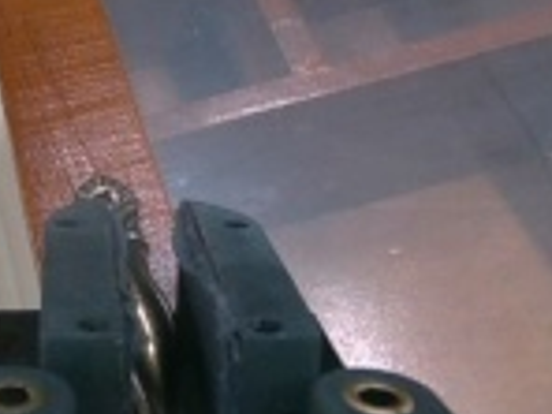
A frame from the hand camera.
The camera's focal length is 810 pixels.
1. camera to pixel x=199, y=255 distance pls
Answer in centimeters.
9.4 centimeters
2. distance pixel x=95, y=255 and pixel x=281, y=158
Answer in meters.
0.087 meters
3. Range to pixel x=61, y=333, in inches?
2.9 inches
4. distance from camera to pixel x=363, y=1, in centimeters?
19.8 centimeters
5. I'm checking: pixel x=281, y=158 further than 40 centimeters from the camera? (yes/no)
No
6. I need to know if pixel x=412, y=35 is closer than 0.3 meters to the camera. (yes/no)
Yes
